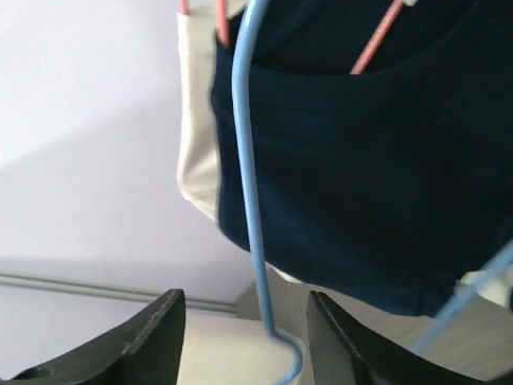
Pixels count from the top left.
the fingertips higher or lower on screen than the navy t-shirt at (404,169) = lower
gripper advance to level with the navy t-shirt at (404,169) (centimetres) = 15.4
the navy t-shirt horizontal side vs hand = right
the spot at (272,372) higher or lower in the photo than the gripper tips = lower
